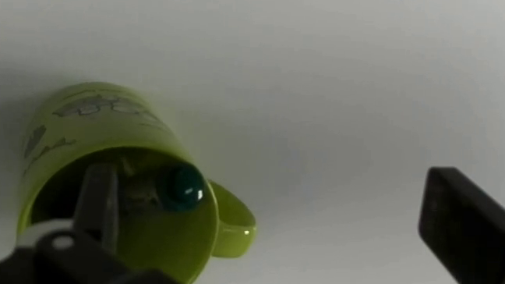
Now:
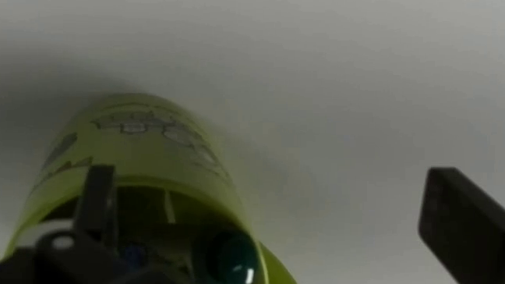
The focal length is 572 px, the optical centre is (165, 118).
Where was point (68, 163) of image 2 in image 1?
[46, 147]
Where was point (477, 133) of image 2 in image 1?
[352, 53]
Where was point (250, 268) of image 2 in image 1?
[199, 189]
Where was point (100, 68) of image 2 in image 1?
[47, 70]
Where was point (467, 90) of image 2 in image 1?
[337, 21]
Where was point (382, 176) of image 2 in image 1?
[289, 104]
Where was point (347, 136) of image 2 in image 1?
[255, 78]
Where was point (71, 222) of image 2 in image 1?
on the gripper
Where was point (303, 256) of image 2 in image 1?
[244, 182]
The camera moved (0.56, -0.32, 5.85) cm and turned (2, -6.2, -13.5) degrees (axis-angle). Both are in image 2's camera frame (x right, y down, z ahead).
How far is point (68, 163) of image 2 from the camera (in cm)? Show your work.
Match in image 1: (46, 147)
Lens distortion: small
With the camera's turn undone = (46, 147) rotated by (-2, 6.2, 13.5) degrees = (103, 145)
Disparity in x = 103 - 68 = 35 px
Pixels from centre = 103 - 165 = -62 px
Depth = (focal length * move right - pixels from centre * move ahead) / disparity = (572 * 0.56 - (-62) * 5.85) / 35 = (320.32 - (-362.7)) / 35 = 683.02 / 35 = 19.5 cm
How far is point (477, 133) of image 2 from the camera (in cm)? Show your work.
Match in image 1: (352, 53)
Lens distortion: small
With the camera's turn undone = (352, 53) rotated by (-2, 6.2, 13.5) degrees = (431, 125)
Disparity in x = 431 - 477 = -46 px
Pixels from centre = 431 - 165 = 266 px
Depth = (focal length * move right - pixels from centre * move ahead) / disparity = (572 * 0.56 - 266 * 5.85) / (-46) = (320.32 - 1556.1) / (-46) = -1235.78 / (-46) = 26.9 cm
